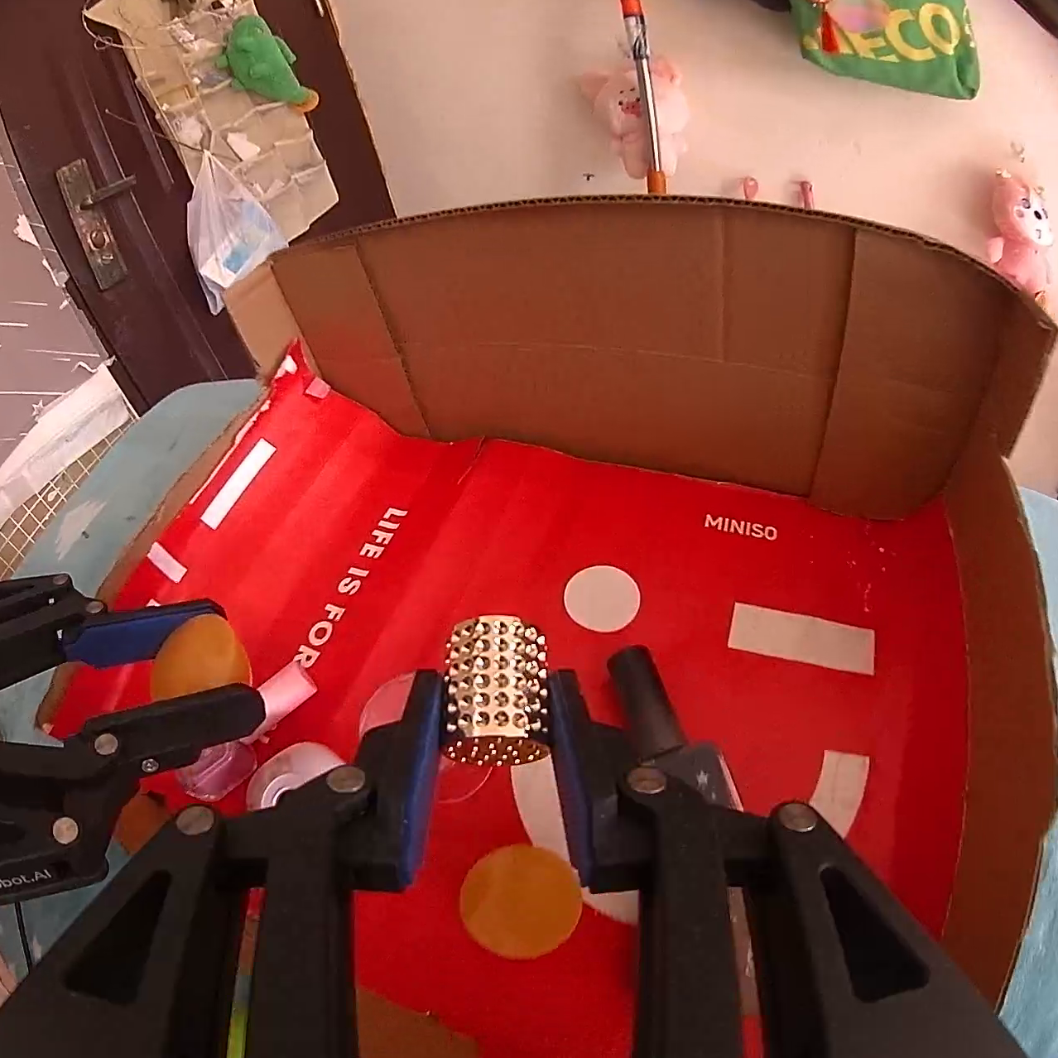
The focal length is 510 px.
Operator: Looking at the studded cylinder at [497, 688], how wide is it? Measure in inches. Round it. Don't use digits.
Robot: one inch
